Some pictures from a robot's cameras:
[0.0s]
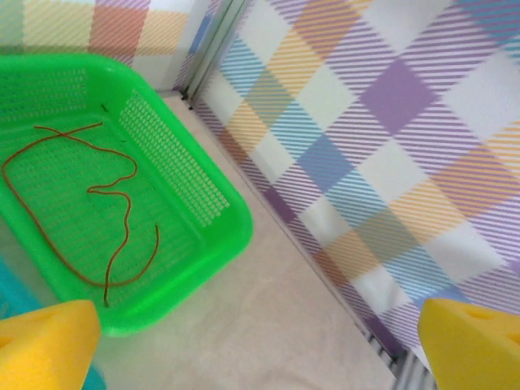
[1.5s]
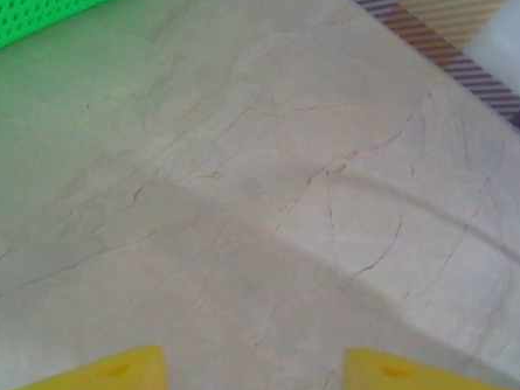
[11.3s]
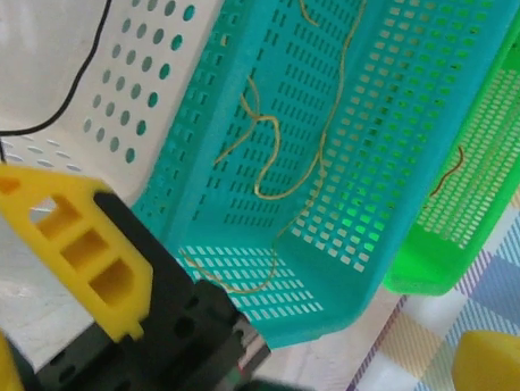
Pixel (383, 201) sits 0.407 meters from the camera.
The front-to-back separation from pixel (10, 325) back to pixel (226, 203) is 0.089 meters.
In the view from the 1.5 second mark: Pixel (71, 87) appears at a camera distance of 0.286 meters.
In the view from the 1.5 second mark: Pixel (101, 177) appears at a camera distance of 0.260 meters.
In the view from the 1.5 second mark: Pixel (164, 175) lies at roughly 0.275 meters from the camera.
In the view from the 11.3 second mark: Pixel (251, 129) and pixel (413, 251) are 0.366 meters apart.
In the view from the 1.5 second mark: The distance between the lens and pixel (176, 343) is 0.226 meters.
